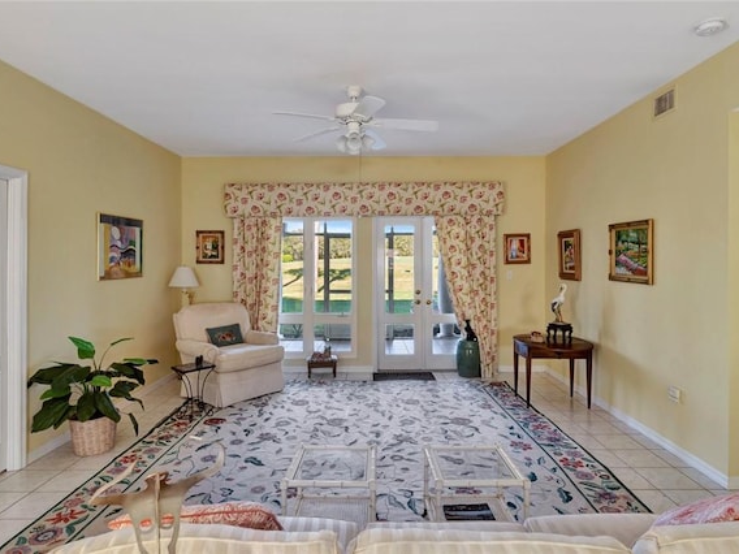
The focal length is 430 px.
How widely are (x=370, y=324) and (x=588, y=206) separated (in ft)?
9.46

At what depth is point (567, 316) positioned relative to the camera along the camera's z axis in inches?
195

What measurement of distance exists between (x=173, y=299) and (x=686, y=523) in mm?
5344

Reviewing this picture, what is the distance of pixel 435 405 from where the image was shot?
435cm

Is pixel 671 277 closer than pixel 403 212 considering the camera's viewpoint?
Yes

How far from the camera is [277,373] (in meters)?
4.78

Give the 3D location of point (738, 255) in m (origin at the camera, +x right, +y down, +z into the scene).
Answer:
(2.32, -0.14, 2.72)

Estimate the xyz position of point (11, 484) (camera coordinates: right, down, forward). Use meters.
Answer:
(-2.34, 1.35, 2.78)

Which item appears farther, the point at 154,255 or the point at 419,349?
the point at 419,349

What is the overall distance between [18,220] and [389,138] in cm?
333

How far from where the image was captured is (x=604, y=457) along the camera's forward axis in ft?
10.4

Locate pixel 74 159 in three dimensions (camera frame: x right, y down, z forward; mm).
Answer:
(-2451, -979, 3546)

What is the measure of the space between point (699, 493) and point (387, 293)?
372cm

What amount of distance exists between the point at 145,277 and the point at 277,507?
3.16m

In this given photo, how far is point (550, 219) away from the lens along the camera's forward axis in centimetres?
542

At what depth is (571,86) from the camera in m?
3.33

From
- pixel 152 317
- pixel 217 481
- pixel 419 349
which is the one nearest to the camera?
pixel 217 481

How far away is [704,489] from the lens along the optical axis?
8.95 feet

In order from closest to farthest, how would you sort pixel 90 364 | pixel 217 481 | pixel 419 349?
pixel 217 481, pixel 90 364, pixel 419 349

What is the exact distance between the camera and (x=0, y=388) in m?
2.91

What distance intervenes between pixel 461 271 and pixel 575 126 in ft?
6.74

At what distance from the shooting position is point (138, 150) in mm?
4505

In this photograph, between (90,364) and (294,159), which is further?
(294,159)
